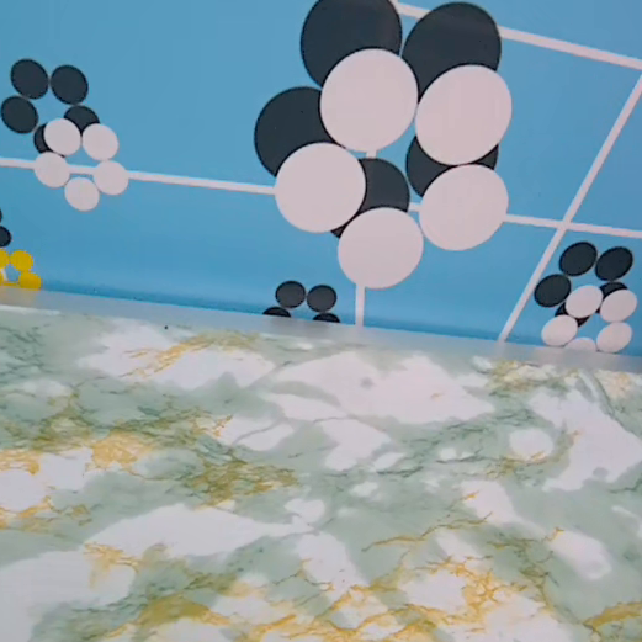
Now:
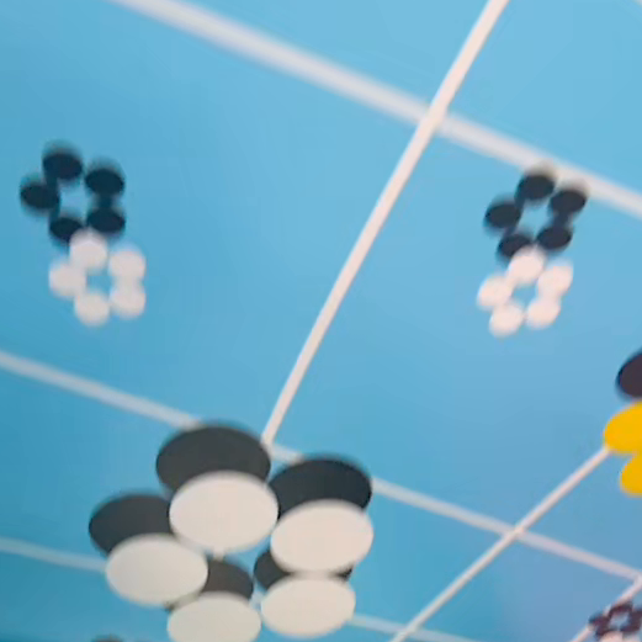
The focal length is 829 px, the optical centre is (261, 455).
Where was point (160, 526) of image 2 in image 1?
[316, 130]
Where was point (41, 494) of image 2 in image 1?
[210, 113]
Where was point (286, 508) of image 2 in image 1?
[424, 83]
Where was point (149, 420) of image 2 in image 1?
out of view
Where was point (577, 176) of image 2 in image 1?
out of view
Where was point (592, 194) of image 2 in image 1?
out of view
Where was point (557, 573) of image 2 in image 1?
out of view
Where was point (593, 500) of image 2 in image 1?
out of view
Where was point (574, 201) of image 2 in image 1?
out of view
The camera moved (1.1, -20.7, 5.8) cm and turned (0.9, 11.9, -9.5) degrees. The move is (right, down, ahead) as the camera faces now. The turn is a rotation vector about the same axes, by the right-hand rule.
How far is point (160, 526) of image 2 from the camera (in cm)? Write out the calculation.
Match in image 1: (316, 130)
Lens distortion: small, but non-square pixels can throw off triangulation
Estimated depth ≈ 43.1 cm
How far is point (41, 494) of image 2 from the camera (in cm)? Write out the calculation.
Match in image 1: (210, 113)
Lens distortion: small, but non-square pixels can throw off triangulation
Estimated depth ≈ 41.0 cm
